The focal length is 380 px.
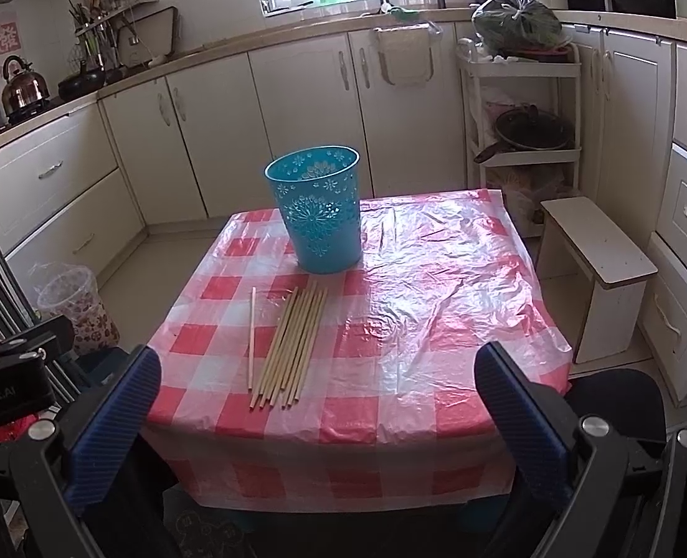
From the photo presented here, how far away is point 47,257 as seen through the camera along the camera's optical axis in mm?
1082

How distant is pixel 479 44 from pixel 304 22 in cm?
99.2

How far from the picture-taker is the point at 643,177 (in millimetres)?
709

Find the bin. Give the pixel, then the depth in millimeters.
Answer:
(317, 217), 504 millimeters

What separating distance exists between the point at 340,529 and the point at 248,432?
0.441 m

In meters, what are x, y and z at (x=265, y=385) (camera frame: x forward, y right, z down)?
(0.408, -0.085, 0.119)

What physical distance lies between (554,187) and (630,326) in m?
0.579

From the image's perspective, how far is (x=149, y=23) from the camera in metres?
1.468

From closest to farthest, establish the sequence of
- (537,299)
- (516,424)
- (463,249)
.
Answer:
1. (516,424)
2. (537,299)
3. (463,249)

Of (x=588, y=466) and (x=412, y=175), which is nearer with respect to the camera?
(x=588, y=466)

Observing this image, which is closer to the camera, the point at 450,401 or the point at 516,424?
the point at 516,424

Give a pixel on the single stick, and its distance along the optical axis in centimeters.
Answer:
(251, 335), 47.7 centimeters

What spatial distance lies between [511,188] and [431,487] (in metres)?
1.015

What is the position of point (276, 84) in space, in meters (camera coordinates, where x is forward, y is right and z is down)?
(1.234, -0.236, -0.695)

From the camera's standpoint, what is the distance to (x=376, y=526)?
2.055 ft

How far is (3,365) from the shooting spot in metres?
0.091

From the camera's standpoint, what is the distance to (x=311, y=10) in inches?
59.03

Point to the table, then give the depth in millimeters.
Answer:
[442, 298], 482 millimeters

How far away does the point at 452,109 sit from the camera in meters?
1.216

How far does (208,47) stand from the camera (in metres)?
1.506
